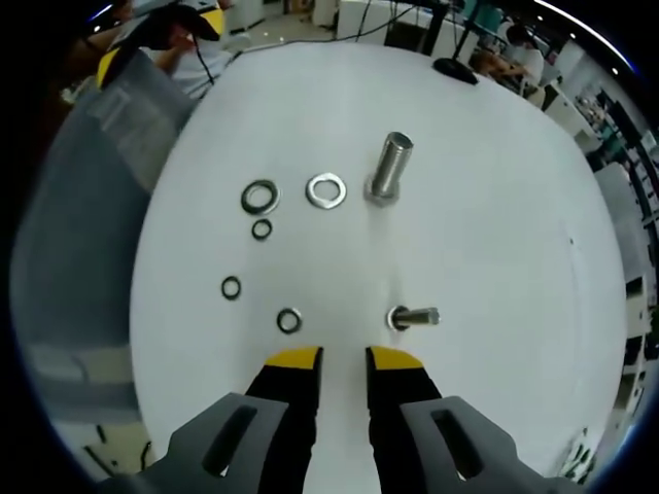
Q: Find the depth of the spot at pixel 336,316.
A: Close to 15.1 cm.
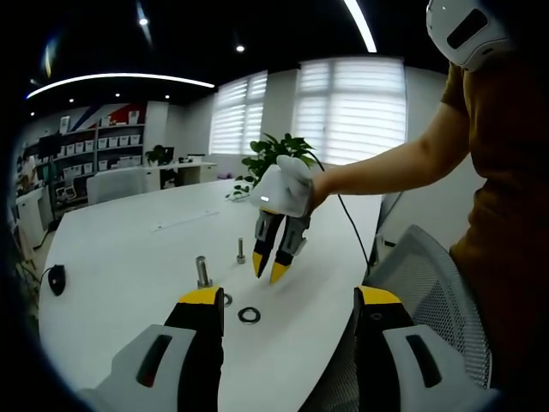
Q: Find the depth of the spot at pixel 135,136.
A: Close to 283.5 cm.
